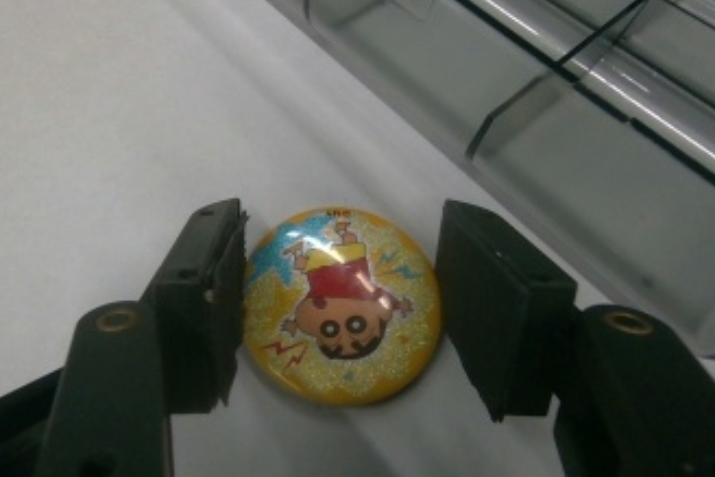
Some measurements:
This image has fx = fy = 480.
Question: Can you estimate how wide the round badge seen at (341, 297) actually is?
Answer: 3.6 centimetres

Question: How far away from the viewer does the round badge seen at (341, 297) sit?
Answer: 8.6 centimetres

